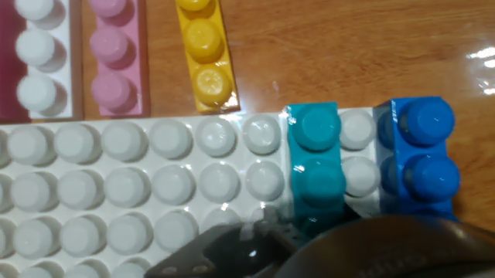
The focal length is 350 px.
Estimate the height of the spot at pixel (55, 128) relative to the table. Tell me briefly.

Measured up from the table, the spot at pixel (55, 128) is at 2.6cm.

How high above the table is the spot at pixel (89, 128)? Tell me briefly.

Relative to the table, the height of the spot at pixel (89, 128) is 3.1cm.

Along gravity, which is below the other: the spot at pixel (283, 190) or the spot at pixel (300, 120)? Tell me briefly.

The one that's lower is the spot at pixel (283, 190).

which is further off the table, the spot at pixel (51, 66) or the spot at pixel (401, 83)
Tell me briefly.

The one that's higher is the spot at pixel (51, 66).

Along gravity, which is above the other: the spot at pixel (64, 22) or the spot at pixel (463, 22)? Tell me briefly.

The one that's higher is the spot at pixel (64, 22).

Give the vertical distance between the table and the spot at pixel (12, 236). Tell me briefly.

The spot at pixel (12, 236) is 2.5cm above the table.

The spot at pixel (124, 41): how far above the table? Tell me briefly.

Relative to the table, the height of the spot at pixel (124, 41) is 3.5cm.

